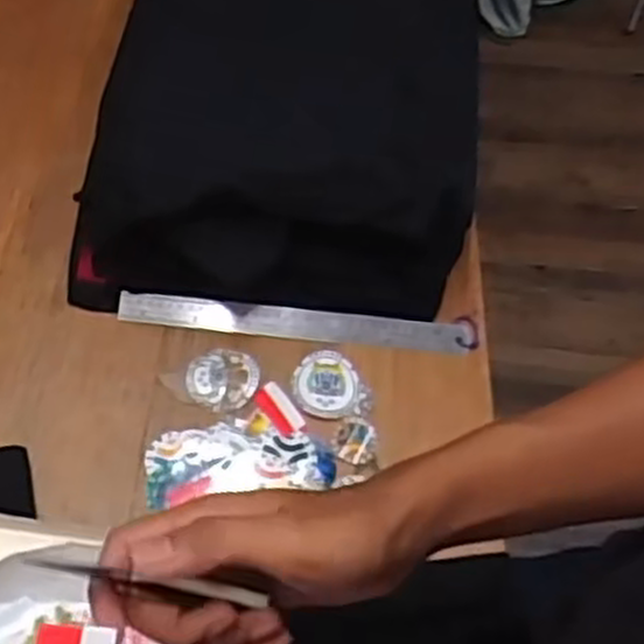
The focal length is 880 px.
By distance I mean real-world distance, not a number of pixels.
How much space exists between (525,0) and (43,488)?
1798mm

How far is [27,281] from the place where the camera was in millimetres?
826

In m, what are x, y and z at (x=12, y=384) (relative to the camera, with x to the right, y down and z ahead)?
(-0.282, 0.058, 0.776)

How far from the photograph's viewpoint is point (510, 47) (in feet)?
7.087

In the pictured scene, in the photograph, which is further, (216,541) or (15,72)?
(15,72)

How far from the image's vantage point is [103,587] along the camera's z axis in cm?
38.8

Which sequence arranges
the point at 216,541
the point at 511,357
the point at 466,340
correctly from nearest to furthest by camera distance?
1. the point at 216,541
2. the point at 466,340
3. the point at 511,357

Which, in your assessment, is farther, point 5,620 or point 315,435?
point 315,435

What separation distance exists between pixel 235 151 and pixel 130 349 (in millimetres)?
250

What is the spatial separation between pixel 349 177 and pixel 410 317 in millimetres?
159

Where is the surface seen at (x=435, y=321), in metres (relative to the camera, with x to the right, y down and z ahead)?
(0.104, -0.003, 0.861)

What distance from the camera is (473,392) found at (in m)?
0.852

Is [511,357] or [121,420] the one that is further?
[511,357]

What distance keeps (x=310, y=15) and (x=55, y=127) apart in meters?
0.320

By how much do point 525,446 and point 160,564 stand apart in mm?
183

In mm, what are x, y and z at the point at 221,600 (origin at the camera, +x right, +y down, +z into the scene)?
(-46, 122, 402)

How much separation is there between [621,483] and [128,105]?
651 mm

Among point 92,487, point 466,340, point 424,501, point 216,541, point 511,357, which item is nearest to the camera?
point 216,541

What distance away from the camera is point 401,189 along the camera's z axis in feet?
2.539

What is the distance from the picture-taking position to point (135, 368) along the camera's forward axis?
80.4cm

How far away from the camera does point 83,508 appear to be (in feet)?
2.436

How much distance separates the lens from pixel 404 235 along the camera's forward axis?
2.531 ft

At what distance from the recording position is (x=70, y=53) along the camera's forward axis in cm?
100.2
